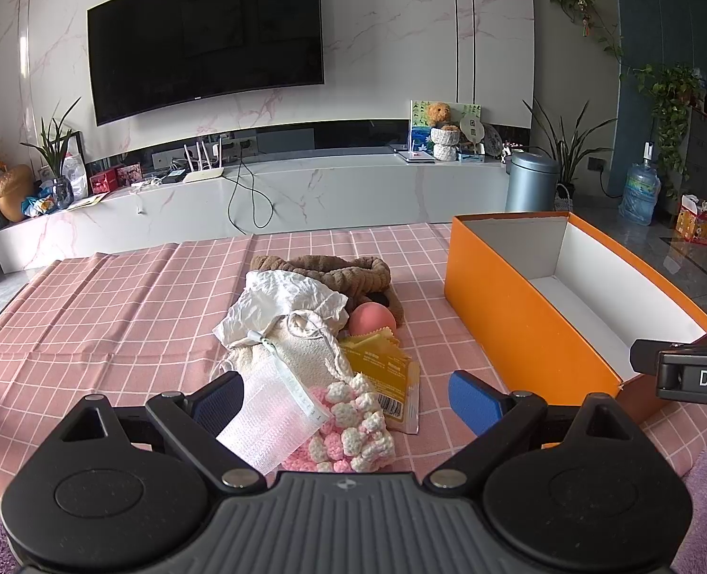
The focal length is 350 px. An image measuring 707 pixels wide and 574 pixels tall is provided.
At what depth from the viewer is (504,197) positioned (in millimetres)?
2203

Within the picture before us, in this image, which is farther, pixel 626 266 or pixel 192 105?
pixel 192 105

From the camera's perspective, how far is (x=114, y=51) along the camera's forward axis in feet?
4.654

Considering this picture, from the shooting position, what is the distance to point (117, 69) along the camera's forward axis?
1490mm

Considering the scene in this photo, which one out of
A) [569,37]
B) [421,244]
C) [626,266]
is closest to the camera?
[626,266]

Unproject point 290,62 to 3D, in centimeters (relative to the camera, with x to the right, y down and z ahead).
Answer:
(-37.2, -132.1, 175.9)

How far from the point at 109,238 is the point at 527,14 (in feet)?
11.025

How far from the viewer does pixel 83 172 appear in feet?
5.865

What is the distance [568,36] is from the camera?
5.969ft

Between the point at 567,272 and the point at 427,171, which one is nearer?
the point at 567,272

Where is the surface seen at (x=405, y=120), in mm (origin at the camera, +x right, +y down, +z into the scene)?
(349, -1120, 2178)

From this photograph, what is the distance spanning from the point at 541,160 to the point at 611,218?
101.9 cm

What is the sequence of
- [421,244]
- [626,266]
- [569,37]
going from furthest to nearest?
[569,37] → [421,244] → [626,266]

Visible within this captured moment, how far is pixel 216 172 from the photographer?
203.9cm

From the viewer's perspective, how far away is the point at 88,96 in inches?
63.88

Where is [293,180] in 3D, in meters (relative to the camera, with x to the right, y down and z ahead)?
(-0.360, -0.643, 2.045)

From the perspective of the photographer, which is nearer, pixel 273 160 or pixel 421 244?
pixel 421 244

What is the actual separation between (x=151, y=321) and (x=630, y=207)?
125.75 inches

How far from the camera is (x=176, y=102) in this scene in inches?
68.32

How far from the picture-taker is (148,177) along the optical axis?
206.5 centimetres

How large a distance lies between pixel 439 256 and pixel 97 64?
7.562 feet

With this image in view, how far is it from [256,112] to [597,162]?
2.653 m

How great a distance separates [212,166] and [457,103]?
1.690 m
